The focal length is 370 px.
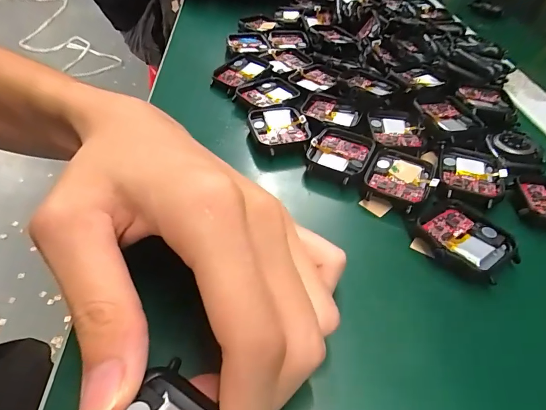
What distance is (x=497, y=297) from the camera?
185mm

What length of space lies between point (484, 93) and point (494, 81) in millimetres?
18

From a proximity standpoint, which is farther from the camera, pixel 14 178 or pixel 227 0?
pixel 14 178

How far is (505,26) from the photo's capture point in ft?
1.585

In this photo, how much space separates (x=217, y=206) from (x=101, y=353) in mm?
54

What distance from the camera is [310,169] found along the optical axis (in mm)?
227

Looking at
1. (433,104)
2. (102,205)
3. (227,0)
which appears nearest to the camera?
(102,205)

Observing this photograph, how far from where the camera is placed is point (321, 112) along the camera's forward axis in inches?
10.73

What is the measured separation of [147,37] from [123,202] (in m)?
1.001

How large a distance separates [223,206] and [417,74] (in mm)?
251

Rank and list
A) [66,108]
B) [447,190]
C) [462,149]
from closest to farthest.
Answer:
[66,108] → [447,190] → [462,149]

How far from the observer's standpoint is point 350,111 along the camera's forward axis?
0.896 feet

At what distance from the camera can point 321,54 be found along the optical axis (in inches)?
12.66

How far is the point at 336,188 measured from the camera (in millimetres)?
224

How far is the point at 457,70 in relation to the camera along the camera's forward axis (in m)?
0.291

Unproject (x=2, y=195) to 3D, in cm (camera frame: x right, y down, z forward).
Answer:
(-94.3, -3.3, 130.2)

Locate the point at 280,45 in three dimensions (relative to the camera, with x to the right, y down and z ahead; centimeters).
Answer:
(0.7, -14.9, 34.9)

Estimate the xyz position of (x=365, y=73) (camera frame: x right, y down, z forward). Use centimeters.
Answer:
(7.4, -10.6, 30.1)

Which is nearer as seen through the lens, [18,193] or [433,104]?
[433,104]

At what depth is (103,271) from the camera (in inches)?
4.64

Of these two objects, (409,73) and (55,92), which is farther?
(409,73)

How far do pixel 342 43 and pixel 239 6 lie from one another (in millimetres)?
195

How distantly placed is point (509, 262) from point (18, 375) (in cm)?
33.6
